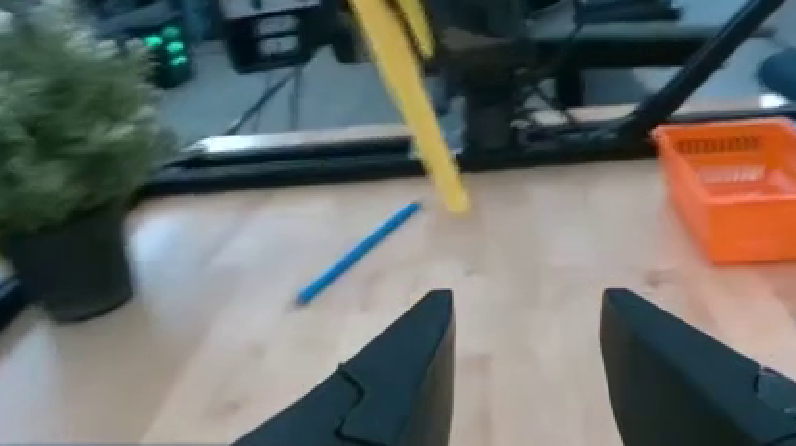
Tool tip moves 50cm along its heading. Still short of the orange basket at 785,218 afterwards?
Nope
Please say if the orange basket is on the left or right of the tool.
Right
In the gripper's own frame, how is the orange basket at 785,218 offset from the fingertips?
Right 19.6cm, down 8.9cm, forward 29.3cm
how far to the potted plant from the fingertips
36.0cm
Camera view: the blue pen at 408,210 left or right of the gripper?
Left
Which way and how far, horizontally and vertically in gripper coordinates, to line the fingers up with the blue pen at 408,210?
Left 7.2cm, down 13.1cm
